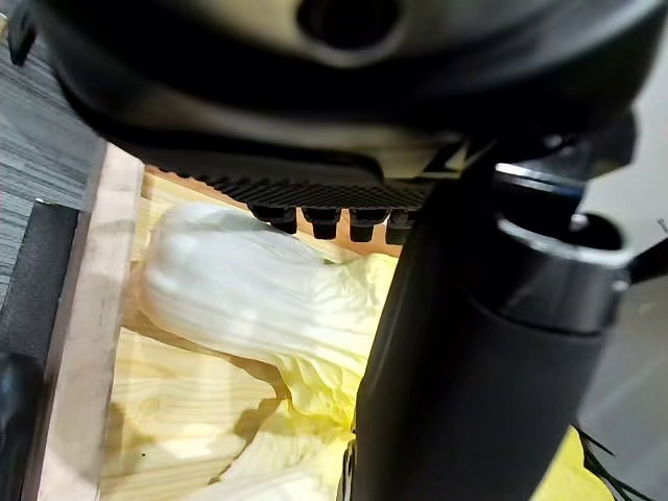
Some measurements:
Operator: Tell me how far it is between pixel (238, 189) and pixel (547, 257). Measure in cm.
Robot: 6.3
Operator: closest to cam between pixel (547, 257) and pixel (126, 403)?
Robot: pixel (547, 257)
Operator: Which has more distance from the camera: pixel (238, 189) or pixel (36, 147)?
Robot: pixel (36, 147)
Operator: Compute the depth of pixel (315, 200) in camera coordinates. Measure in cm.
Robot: 7.7
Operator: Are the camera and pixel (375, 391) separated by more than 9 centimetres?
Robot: Nope.
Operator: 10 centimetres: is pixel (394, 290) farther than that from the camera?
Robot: Nope.
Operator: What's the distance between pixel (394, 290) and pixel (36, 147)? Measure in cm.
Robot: 111.2
